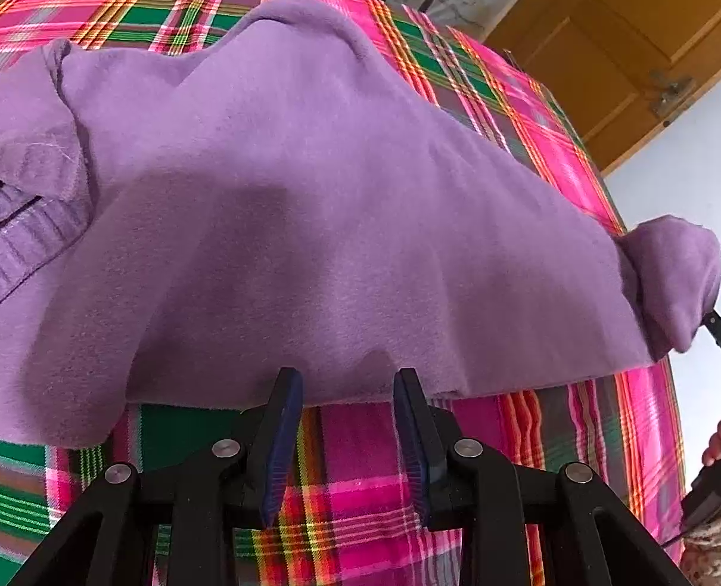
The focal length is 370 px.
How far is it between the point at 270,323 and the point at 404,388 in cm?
5.4

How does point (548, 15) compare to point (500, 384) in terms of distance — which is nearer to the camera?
point (500, 384)

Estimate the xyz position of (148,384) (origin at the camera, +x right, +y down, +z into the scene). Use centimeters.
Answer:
(-7.1, 3.1, 10.6)

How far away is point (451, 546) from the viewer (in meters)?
0.13

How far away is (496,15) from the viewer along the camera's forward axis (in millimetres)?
1338

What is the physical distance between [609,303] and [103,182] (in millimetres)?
344

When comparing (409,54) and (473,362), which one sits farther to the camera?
(409,54)

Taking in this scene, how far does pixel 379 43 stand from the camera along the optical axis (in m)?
0.29

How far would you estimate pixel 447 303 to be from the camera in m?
0.17

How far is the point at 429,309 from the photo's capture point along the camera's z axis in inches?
6.43

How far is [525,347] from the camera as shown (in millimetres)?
189

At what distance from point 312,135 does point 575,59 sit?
1396 millimetres

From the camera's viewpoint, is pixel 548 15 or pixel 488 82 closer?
pixel 488 82

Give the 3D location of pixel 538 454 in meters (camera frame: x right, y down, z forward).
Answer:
(0.100, 0.090, 0.174)

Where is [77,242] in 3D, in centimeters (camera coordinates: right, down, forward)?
(-10.4, -1.8, 10.5)

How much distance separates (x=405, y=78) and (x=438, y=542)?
1.073ft

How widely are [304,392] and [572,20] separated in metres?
1.62

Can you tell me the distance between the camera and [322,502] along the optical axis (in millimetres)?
121

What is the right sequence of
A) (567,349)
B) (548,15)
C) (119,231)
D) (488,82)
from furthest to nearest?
(548,15), (488,82), (567,349), (119,231)

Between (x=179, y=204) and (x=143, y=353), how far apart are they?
0.171 feet

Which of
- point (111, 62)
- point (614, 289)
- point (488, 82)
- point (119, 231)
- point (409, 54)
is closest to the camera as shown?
point (119, 231)

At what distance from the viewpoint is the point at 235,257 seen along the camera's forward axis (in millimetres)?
129

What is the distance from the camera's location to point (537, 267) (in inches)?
8.58
